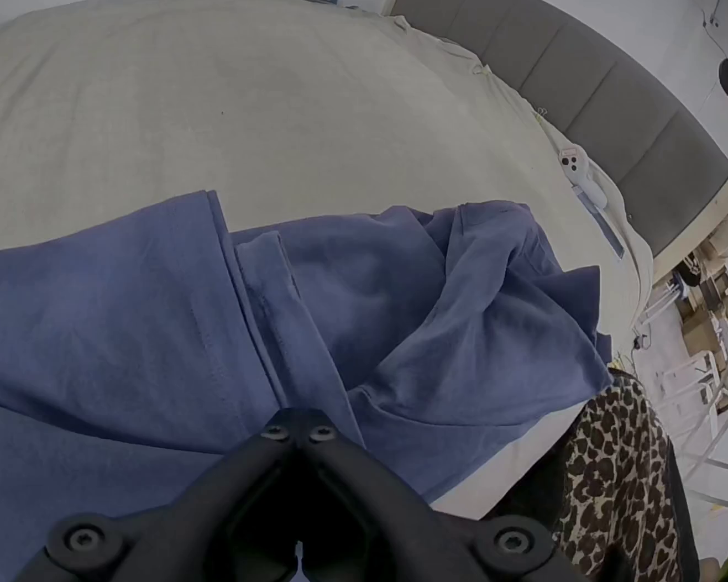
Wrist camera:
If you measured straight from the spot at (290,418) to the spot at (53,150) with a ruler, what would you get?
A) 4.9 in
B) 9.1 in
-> B) 9.1 in
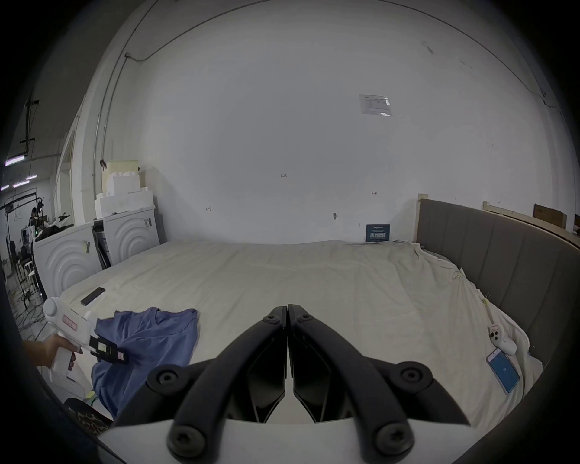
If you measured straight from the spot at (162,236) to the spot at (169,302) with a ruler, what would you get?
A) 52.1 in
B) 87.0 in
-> A) 52.1 in
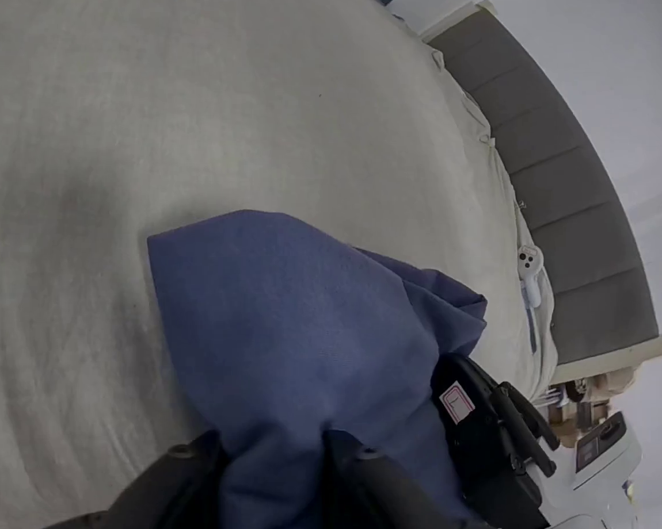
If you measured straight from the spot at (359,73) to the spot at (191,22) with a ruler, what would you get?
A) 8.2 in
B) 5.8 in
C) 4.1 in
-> A) 8.2 in
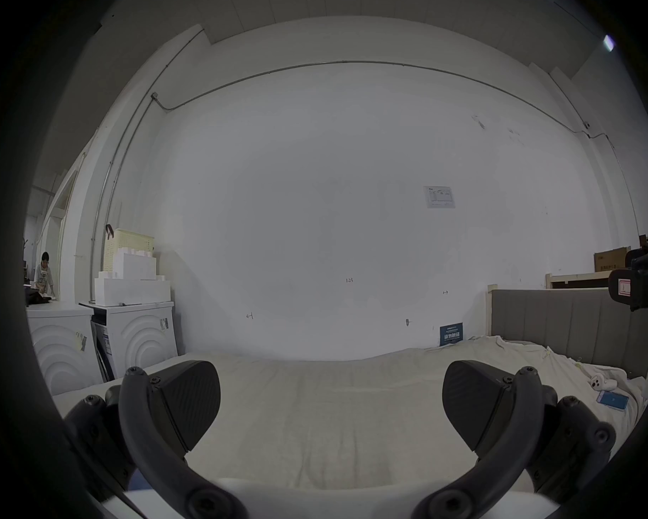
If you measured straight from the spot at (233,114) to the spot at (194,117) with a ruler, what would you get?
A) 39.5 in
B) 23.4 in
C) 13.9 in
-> B) 23.4 in
